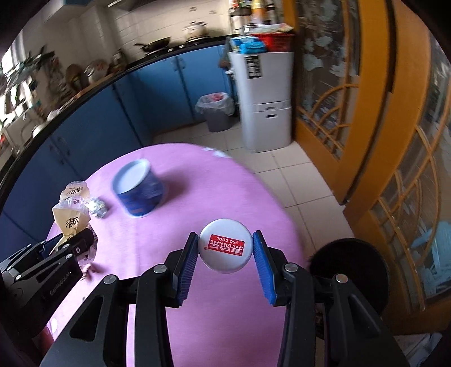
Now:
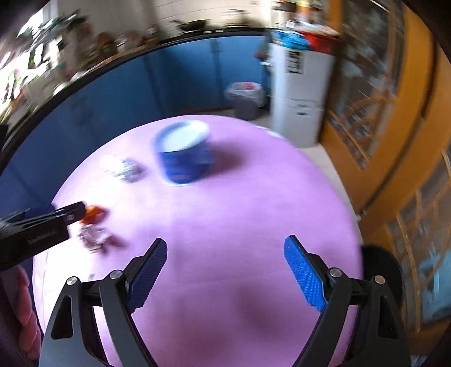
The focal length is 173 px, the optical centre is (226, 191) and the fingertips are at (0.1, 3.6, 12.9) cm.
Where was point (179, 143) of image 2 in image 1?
[131, 183]
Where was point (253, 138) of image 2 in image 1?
[199, 163]
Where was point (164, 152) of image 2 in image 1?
[120, 193]
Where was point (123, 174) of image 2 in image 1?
[96, 212]
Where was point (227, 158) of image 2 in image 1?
[175, 187]
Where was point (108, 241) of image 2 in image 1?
[90, 269]
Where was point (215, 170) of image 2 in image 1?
[165, 199]
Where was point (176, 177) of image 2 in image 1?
[135, 211]
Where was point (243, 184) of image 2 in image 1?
[187, 209]
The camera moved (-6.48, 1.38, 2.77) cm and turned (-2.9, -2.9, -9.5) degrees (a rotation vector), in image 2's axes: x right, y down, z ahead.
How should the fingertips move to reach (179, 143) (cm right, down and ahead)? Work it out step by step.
In image 1: (131, 183)
Lens distortion: too large to triangulate
Estimated depth ≈ 19.6 cm
Right of the camera ≈ -5.5 cm
Down from the camera ≈ -5.7 cm
From the fingertips = (right, down, depth) − fingertips = (-5.5, -5.7, 19.6) − (0.1, 3.6, 12.9) = (-5.6, -9.3, 6.7) cm
If I closed now, would that point be between the fingertips? no
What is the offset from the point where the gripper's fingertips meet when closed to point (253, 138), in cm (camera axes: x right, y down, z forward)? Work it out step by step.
In image 1: (199, 163)
Lens distortion: small
Corrected for the turn = (199, 163) rotated by (2.9, 2.9, 9.5) degrees = (213, 151)
Parallax in x = 213 − 253 = -40 px
Pixels from centre = 213 − 226 = -13 px
Depth = (focal length × move right − pixels from centre × move ahead) ÷ parallax = (173 × (-6.48) − (-13) × 2.77) ÷ (-40) = (-1121.04 − (-36.01)) ÷ (-40) = -1085.03 ÷ (-40) = 27.1 cm
Right of the camera ≈ 4.5 cm
Down from the camera ≈ -8.5 cm
From the fingertips = (right, down, depth) − fingertips = (4.5, -8.5, 27.1) − (0.1, 3.6, 12.9) = (4.4, -12.1, 14.2) cm
If I closed now, would that point be between the fingertips? no
